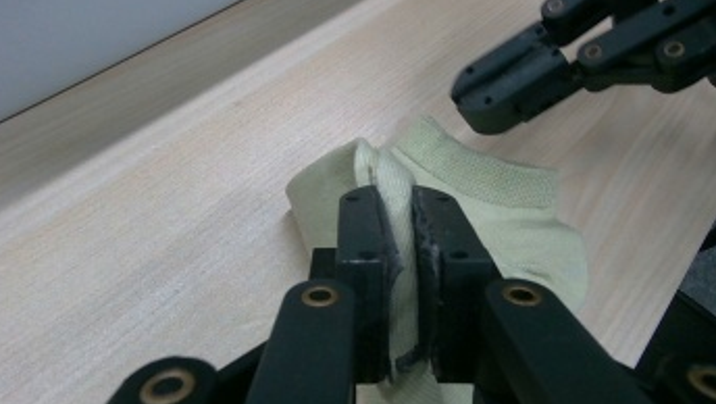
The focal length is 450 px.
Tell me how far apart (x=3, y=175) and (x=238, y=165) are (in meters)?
0.081

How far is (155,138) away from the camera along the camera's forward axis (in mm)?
178

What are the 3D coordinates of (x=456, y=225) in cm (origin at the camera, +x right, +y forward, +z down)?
(1.7, 7.8, 0.4)

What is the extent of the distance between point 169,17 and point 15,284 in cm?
11.6

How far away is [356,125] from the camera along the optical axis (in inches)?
7.96

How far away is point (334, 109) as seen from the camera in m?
0.204

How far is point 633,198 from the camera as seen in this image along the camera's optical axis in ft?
0.720

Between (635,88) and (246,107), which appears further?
(635,88)

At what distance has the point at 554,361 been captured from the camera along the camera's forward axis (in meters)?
0.051

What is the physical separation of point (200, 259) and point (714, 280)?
1.438 meters

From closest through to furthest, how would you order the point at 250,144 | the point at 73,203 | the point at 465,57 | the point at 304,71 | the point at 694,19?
the point at 694,19, the point at 73,203, the point at 250,144, the point at 304,71, the point at 465,57

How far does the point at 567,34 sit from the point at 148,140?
0.541ft

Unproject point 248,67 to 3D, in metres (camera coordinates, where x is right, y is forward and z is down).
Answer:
(-0.049, 0.203, -0.061)

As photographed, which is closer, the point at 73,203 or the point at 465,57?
the point at 73,203

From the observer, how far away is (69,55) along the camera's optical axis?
16.3 cm

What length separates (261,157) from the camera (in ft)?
0.609

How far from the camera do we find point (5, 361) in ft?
0.451
